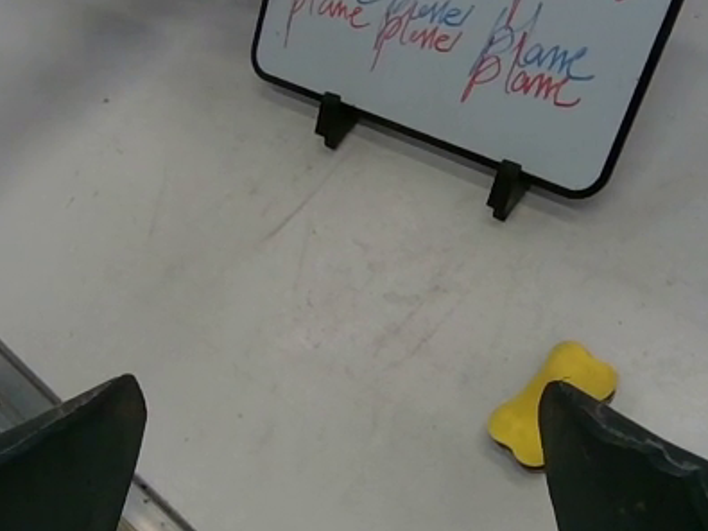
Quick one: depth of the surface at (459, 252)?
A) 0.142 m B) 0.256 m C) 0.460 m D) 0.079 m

C)

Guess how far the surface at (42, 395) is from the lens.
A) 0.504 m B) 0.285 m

A)

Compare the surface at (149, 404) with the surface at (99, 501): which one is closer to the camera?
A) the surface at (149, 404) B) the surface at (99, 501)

B)

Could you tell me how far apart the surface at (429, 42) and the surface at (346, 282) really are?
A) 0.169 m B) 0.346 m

A)

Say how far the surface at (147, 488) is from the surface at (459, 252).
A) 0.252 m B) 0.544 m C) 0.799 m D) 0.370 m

A)

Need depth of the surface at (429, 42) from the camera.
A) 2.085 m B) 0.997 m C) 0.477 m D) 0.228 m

C)

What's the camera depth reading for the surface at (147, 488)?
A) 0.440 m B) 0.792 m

A)

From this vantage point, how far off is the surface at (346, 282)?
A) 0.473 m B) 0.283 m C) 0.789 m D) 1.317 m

A)

